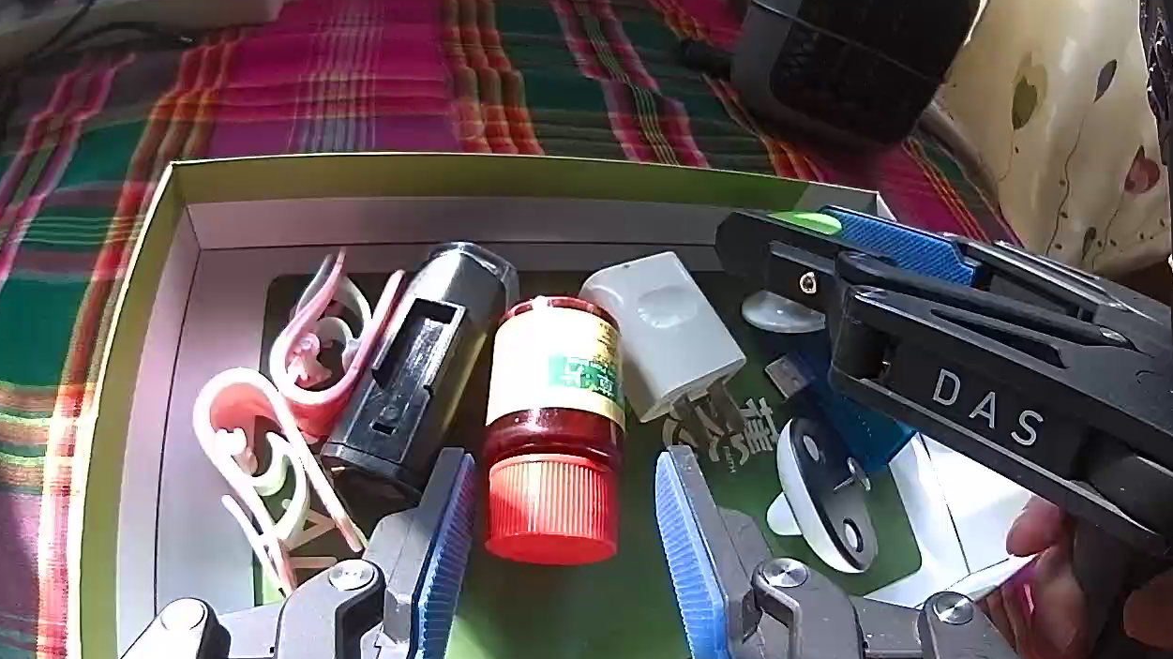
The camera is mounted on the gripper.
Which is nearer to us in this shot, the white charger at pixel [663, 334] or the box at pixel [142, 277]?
the box
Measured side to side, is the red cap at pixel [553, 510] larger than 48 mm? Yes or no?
no
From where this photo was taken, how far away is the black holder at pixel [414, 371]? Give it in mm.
roughly 124 mm
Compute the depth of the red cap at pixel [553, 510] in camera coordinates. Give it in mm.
roughly 106 mm
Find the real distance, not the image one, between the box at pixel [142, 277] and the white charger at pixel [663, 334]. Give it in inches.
roughly 5.2 in
